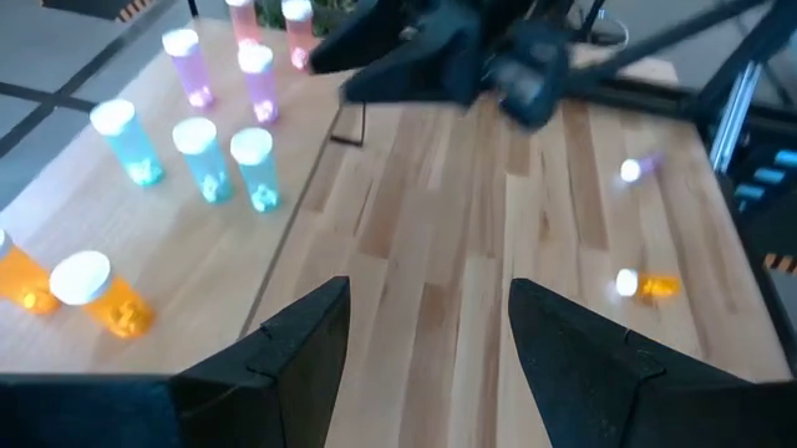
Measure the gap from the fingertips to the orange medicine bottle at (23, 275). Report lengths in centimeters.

Around 25.4 cm

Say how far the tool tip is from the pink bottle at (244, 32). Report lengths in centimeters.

Around 40.3 cm

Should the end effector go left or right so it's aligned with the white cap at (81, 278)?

Left

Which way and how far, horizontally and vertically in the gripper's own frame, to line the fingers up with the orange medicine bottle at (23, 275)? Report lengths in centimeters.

Left 22.6 cm, down 4.8 cm

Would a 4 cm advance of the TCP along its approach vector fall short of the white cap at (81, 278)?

Yes

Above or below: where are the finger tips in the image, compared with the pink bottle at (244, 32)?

Below

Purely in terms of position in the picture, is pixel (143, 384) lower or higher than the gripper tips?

Lower

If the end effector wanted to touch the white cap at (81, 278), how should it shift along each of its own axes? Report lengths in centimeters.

Left 17.1 cm, down 3.7 cm, forward 8.2 cm

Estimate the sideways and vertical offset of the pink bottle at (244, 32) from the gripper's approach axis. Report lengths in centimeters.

Left 17.0 cm, up 10.2 cm

